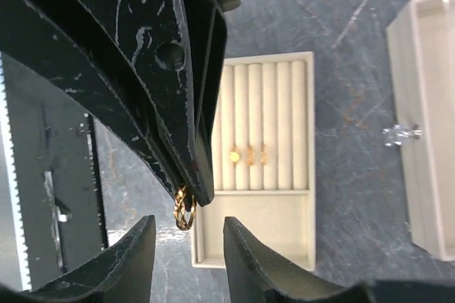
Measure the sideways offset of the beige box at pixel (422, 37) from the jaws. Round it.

21cm right.

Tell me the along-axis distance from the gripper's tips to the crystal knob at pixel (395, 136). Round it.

14cm.

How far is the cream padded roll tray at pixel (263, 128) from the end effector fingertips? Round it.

23cm.

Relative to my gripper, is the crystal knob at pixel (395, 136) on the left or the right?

Right.

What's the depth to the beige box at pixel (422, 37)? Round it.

29cm.

